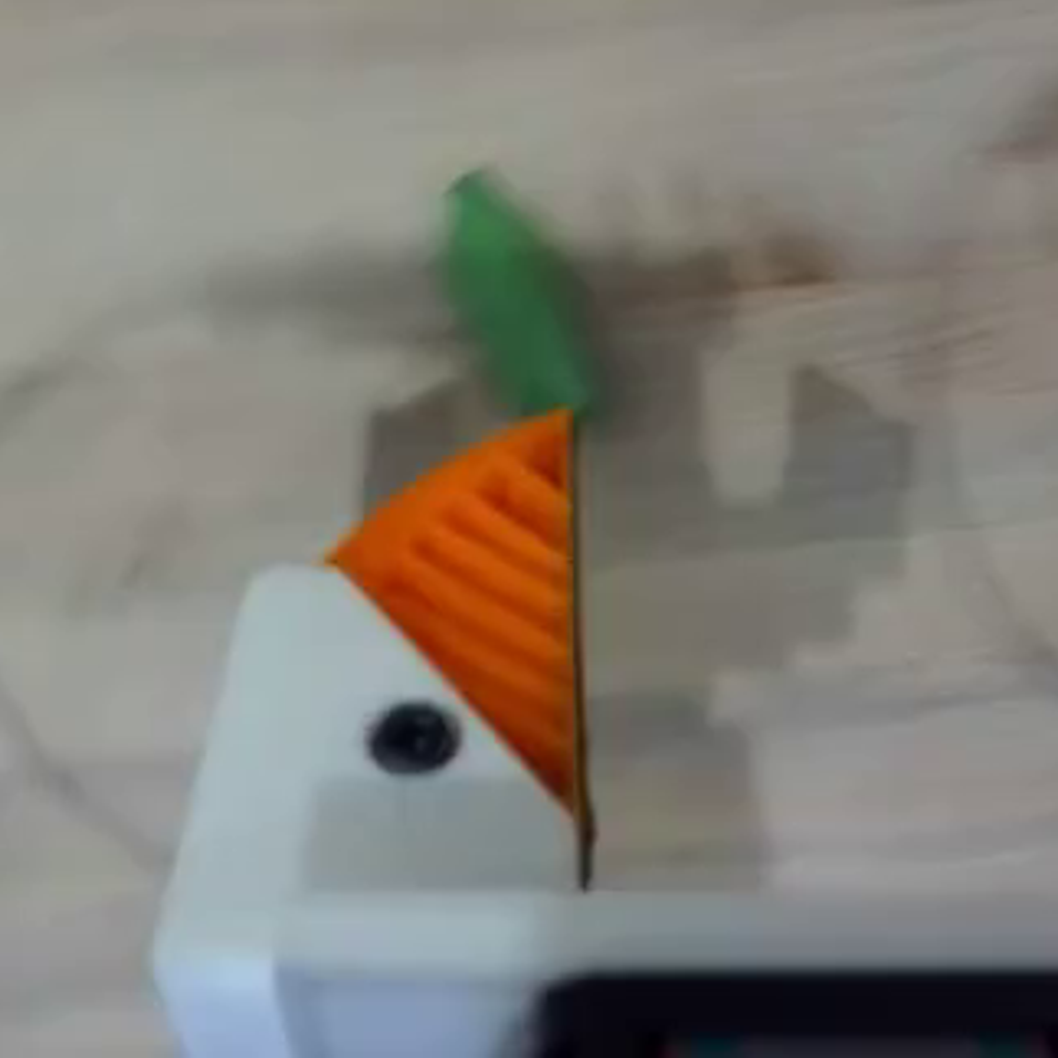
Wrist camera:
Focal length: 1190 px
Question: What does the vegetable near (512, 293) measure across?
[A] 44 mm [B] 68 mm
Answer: A

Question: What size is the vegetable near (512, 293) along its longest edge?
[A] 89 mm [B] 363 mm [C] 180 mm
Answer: A

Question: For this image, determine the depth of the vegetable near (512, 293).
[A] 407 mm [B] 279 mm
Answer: A

